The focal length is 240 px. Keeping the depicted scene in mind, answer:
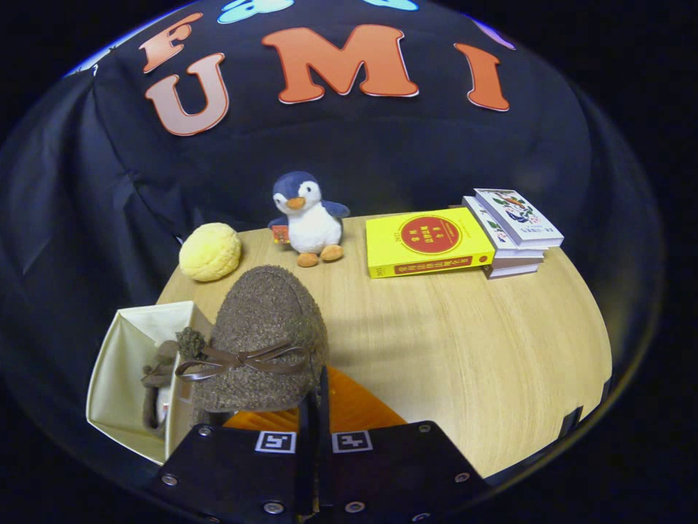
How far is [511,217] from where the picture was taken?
46.5 centimetres

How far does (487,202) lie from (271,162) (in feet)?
1.99

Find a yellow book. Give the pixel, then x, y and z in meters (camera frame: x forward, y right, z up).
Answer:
(427, 241), at (0.487, 0.168, 0.049)

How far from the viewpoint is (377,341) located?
38.9 centimetres

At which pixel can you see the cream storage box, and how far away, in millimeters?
[123, 364], 226 millimeters

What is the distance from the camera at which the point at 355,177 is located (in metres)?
0.65

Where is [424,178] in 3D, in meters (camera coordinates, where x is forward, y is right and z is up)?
(0.634, 0.227, 0.276)

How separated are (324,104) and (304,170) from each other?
235 millimetres

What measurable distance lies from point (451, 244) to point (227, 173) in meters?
0.68

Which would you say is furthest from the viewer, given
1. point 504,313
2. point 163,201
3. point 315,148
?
point 163,201

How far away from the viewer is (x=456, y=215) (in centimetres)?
53.5

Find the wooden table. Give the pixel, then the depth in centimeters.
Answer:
(461, 348), 35.4 centimeters

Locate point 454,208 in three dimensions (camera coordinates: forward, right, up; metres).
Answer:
(0.556, 0.273, 0.156)

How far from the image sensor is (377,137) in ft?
1.82

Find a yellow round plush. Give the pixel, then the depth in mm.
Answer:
[210, 252], 478 mm

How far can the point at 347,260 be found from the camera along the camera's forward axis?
54.4 cm

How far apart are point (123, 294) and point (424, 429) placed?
1077mm

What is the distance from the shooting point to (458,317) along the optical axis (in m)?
0.40

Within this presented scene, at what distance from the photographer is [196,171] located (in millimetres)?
626

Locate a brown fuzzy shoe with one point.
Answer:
(262, 334)

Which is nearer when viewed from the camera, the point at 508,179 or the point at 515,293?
the point at 515,293

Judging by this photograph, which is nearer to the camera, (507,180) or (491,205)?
(491,205)

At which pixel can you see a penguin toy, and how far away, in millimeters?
[307, 217], 497 millimeters
